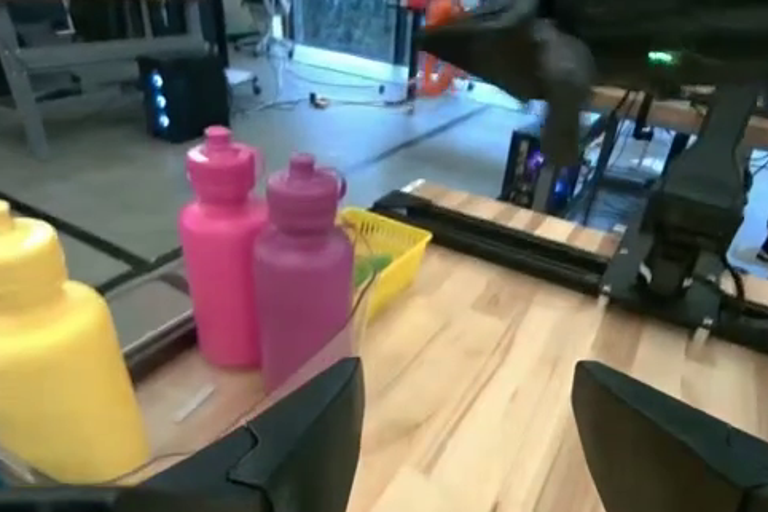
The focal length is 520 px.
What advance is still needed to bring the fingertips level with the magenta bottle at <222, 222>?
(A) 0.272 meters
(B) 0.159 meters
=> A
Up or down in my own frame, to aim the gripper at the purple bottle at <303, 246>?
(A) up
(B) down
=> B
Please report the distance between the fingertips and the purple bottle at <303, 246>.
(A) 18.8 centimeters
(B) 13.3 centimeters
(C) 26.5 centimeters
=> C
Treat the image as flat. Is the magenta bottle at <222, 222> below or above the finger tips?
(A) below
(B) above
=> B
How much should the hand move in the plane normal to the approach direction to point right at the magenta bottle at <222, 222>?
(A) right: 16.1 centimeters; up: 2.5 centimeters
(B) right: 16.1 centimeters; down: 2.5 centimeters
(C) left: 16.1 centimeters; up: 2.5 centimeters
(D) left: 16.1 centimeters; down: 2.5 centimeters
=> D
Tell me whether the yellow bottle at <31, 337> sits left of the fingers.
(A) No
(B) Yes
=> B
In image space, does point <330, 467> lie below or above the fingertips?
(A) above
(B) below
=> B
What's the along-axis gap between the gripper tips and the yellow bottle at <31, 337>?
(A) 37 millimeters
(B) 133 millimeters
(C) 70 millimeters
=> B
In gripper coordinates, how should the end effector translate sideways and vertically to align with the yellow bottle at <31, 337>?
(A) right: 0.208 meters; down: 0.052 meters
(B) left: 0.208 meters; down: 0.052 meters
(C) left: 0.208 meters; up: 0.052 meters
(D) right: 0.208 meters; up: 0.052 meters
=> B
